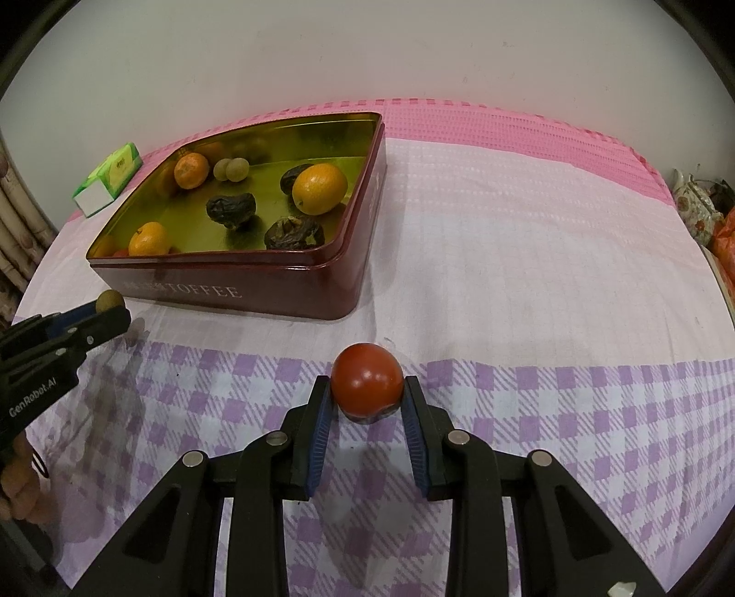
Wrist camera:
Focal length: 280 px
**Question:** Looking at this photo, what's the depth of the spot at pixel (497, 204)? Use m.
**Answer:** Roughly 0.196 m

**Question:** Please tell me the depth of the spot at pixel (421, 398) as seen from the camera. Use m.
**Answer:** Roughly 0.102 m

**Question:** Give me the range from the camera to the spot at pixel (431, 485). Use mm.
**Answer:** Roughly 64 mm

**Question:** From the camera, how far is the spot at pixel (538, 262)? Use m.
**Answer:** Roughly 0.164 m

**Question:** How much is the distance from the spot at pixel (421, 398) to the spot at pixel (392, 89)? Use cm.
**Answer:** Roughly 43.3 cm

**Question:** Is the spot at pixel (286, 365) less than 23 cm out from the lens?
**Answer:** Yep

